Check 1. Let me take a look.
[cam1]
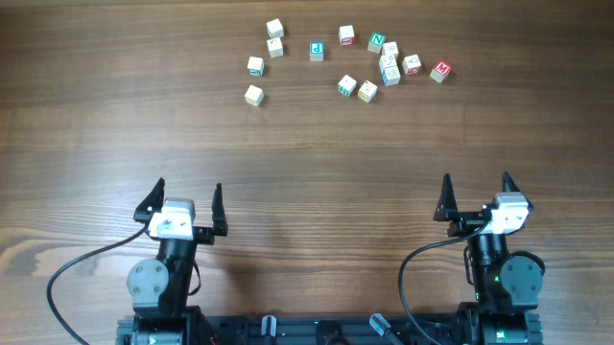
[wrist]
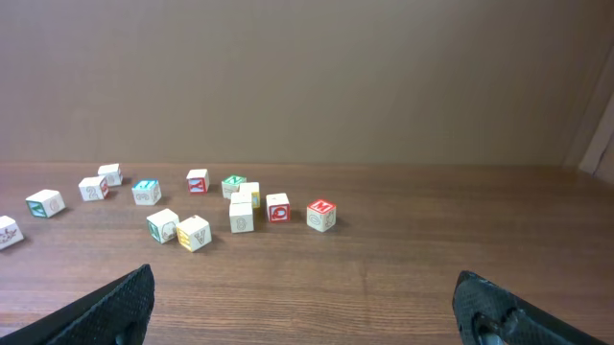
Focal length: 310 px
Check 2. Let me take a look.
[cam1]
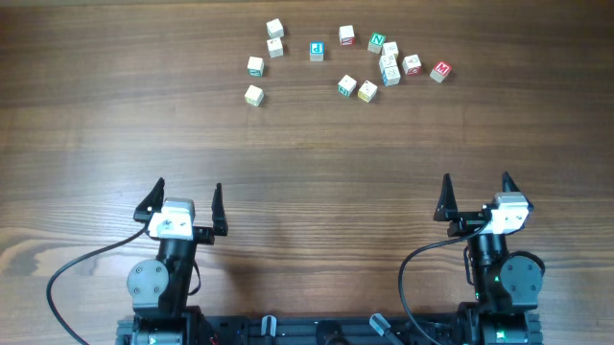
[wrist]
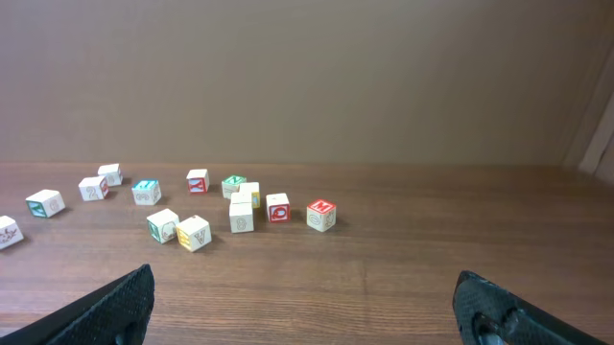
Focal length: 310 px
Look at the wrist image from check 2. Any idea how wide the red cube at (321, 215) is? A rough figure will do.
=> Around 4 cm across.
